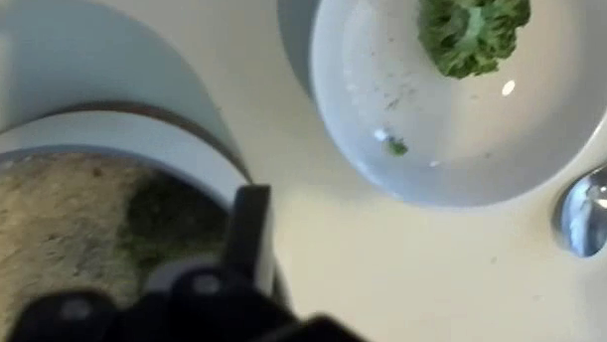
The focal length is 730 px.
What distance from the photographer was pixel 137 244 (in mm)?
425

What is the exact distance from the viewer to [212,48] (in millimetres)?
422

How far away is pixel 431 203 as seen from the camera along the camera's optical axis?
1.356 feet

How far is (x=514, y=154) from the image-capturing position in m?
0.439

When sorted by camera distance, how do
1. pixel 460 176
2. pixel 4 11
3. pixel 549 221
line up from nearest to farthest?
pixel 4 11
pixel 460 176
pixel 549 221

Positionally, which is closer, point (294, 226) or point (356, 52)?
point (356, 52)

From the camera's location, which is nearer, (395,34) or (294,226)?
(395,34)

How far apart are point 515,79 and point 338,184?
12.8 cm

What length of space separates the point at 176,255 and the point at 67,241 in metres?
0.064

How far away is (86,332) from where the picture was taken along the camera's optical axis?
0.105m

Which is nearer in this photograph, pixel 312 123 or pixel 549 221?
pixel 312 123

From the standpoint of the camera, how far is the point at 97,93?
16.61 inches

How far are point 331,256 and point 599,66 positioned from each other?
0.654 feet

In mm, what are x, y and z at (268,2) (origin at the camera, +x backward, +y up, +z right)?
(-419, 98, -20)

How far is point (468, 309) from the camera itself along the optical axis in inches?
19.44

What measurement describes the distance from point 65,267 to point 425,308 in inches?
9.06

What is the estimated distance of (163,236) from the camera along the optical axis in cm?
42.0

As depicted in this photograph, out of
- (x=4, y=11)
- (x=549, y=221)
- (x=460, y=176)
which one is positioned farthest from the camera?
(x=549, y=221)

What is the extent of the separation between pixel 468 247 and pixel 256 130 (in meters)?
0.161

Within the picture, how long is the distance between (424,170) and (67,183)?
0.207 metres

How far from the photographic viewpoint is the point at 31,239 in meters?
0.421

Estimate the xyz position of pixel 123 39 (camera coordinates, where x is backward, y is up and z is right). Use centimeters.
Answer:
(-41.5, 7.5, -10.2)

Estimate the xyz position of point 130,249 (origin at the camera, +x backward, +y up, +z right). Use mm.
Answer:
(-426, -45, -99)
